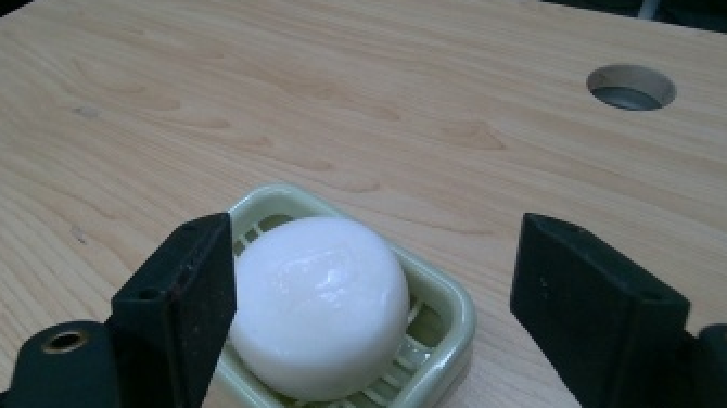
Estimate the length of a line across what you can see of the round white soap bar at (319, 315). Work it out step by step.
True span ~ 6.6 cm
Edge pixels: (319, 218), (319, 400)
Span in pixels = 400 - 218 = 182 px
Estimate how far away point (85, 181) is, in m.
0.30
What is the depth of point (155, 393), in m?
0.07
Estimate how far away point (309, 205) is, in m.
0.22
